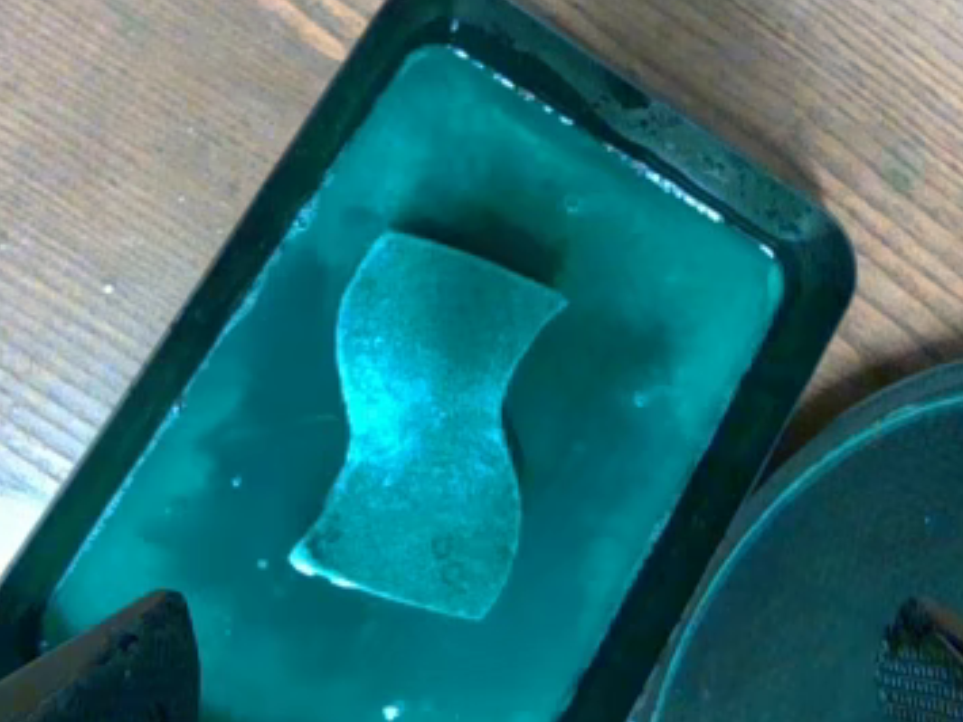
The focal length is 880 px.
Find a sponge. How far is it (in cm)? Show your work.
Location: (427, 430)
Edge pixels: (394, 600), (463, 254)
Size in pixels = √((463 - 394)² + (600 - 254)²) = 353 px
Physical size ≈ 11.5 cm
Distance from the camera = focal length × physical size / size in pixels = 880 × 11.5 / 353 = 28.7 cm
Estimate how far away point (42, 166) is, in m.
0.30
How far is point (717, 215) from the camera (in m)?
0.34
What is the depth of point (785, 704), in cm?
33.0
